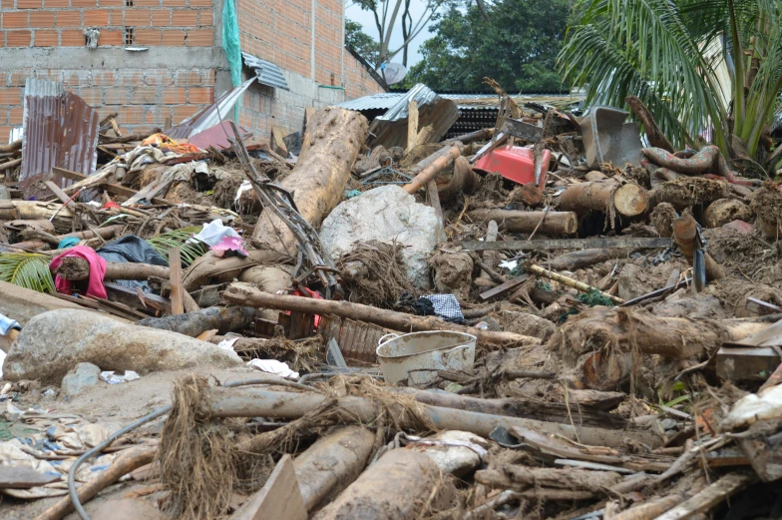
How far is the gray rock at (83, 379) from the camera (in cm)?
521.9
